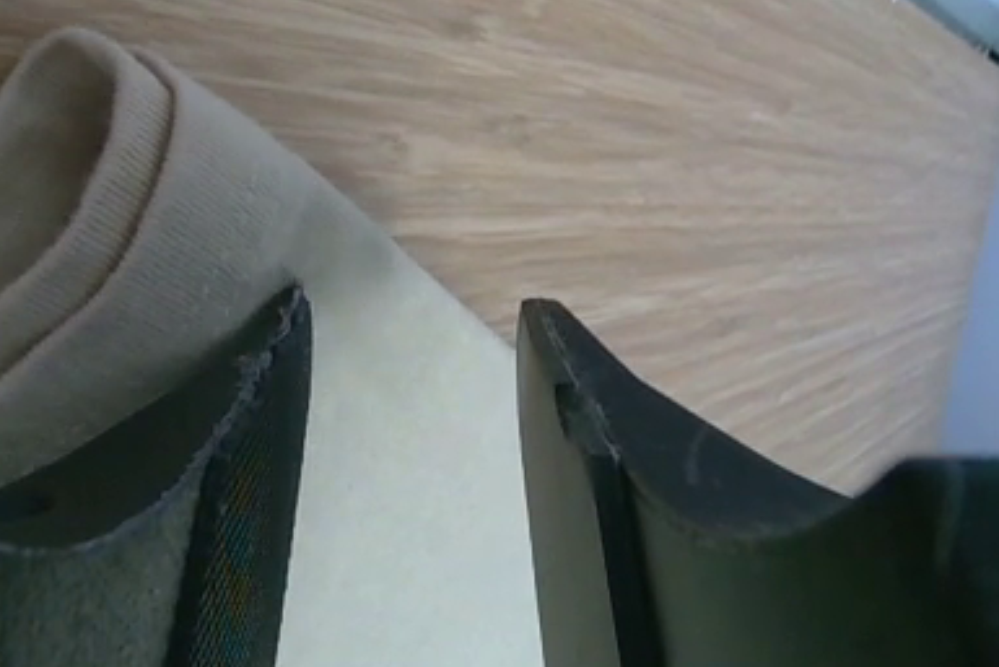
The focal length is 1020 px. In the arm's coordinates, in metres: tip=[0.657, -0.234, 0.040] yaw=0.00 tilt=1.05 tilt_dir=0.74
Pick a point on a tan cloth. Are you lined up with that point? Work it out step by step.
Tan cloth: at (112, 221)
Going straight down, the gripper lands at: (350, 295)
Gap right in the picture ≈ -0.043 m
Gap up in the picture ≈ 0.022 m
Picture right, in the arm's axes = (cos(yaw), sin(yaw)) = (cos(0.00), sin(0.00)) = (1.000, 0.000)
Picture up, in the arm's axes = (-sin(yaw), cos(yaw)) = (0.000, 1.000)
Move = gap right × picture right + gap up × picture up = -0.043 × (1.000, 0.000) + 0.022 × (0.000, 1.000) = (-0.043, 0.022) m
Target = tip + move = (0.657, -0.234) + (-0.043, 0.022) = (0.614, -0.212) m
Distance to move = √((-0.043)² + 0.022²) = 0.048 m
Lined up (within 0.02 m)? 0.048 ≥ 0.02, so no
